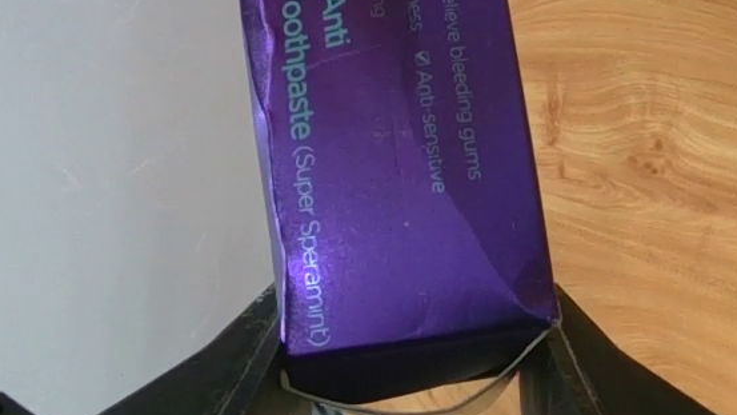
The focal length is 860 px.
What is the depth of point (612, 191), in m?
0.405
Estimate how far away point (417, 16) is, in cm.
12.0
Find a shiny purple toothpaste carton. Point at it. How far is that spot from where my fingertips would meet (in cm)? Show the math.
Where the fingertips would meet: at (409, 295), depth ≈ 14.9 cm
Shiny purple toothpaste carton: at (415, 274), depth ≈ 11.3 cm
Forward = object depth − fingertip depth = 11.3 − 14.9 = -3.6 cm
Right of the fingertips ≈ 0.1 cm
Down from the fingertips ≈ -0.7 cm
Distance = √(forward² + right² + down²) = √((-3.6)² + 0.1² + (-0.7)²) = 3.7 cm
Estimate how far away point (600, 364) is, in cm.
10.1
